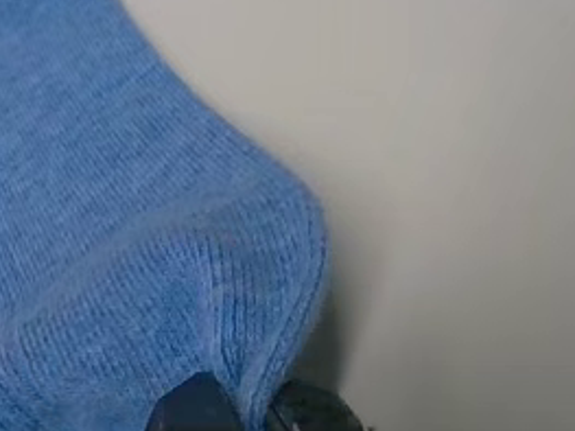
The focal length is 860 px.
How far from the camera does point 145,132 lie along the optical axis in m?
0.155

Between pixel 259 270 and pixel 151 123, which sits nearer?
pixel 259 270

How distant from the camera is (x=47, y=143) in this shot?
0.164 m

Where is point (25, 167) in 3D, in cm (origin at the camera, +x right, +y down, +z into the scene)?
(-5.0, -0.9, 16.2)

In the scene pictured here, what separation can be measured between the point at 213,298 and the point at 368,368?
2.5 centimetres

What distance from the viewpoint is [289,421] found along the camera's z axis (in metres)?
0.079

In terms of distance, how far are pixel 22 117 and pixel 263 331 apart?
0.091 meters

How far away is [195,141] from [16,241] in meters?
0.037

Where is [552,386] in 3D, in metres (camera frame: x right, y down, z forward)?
(0.034, 0.022, 0.114)

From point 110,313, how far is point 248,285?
19 millimetres

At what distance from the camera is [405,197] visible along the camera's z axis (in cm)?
13.6

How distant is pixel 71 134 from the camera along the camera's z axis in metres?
0.163

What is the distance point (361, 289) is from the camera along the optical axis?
0.126 metres

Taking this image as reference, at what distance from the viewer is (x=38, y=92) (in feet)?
0.571

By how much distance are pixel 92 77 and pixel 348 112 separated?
5.3 cm

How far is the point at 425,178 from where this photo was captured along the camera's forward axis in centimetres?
13.8

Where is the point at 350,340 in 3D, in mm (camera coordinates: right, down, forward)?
(9, 17, 120)

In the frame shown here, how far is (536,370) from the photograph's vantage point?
11.6 cm

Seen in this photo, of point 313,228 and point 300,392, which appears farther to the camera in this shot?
point 313,228
